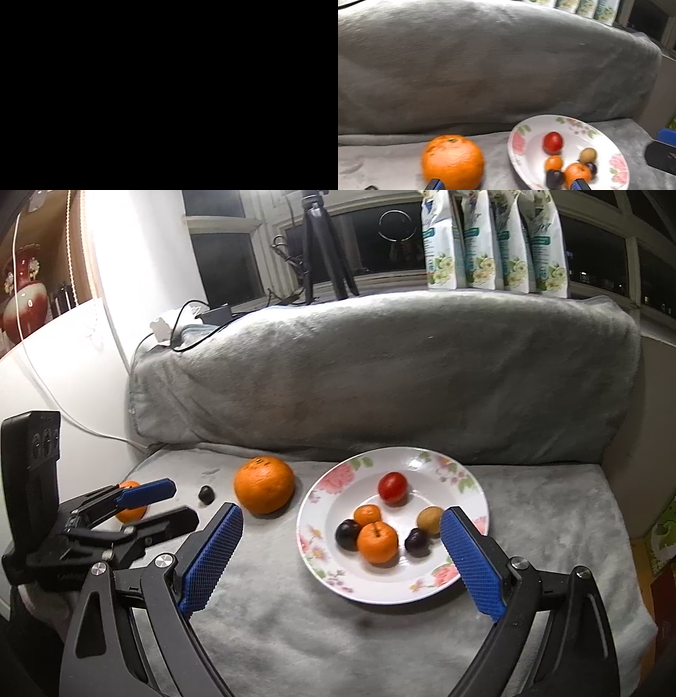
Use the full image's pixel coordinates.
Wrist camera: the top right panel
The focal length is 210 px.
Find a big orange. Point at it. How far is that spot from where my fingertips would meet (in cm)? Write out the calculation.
Where the fingertips would meet: at (507, 181), depth ≈ 13.1 cm
Big orange: at (453, 165), depth ≈ 20.3 cm
Ahead = object depth - fingertip depth = 20.3 - 13.1 = 7.2 cm
Right of the fingertips ≈ -5.5 cm
Down from the fingertips ≈ 0.4 cm
Total distance = √(ahead² + right² + down²) = √(7.2² + (-5.5)² + 0.4²) = 9.1 cm
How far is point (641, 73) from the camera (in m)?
0.38
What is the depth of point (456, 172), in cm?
20.2
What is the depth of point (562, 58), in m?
0.29
